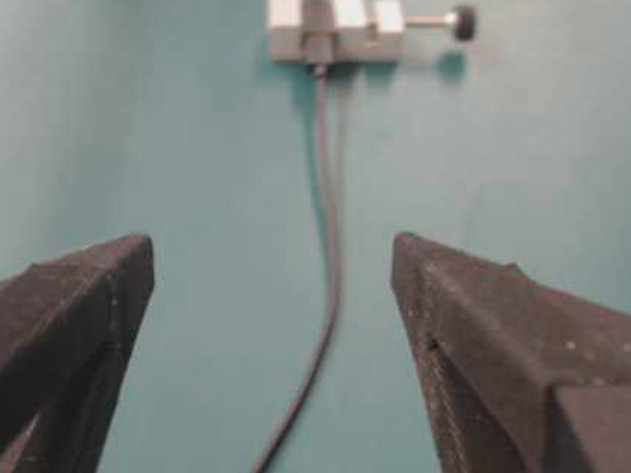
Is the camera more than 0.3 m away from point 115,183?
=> yes
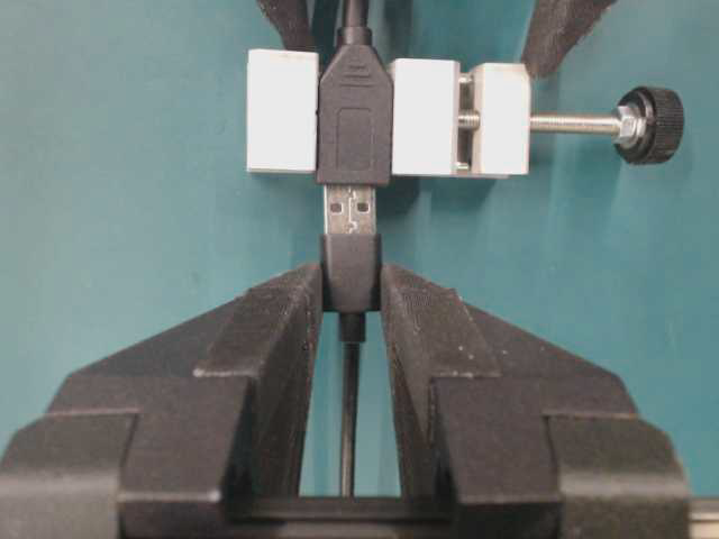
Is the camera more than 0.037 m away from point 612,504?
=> yes
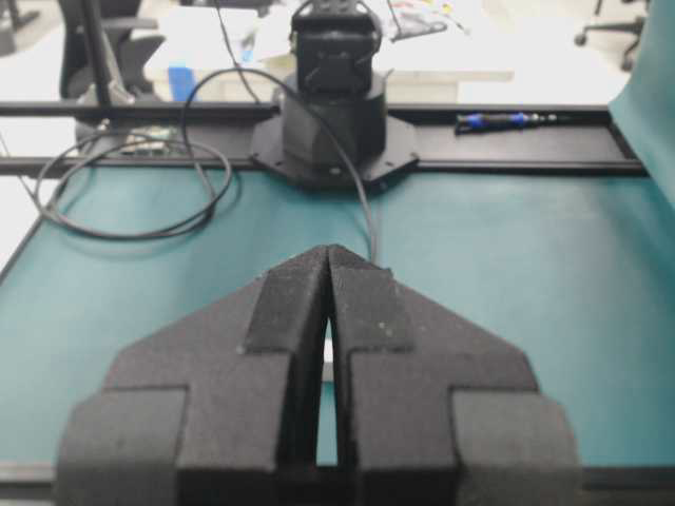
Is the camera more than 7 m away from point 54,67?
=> no
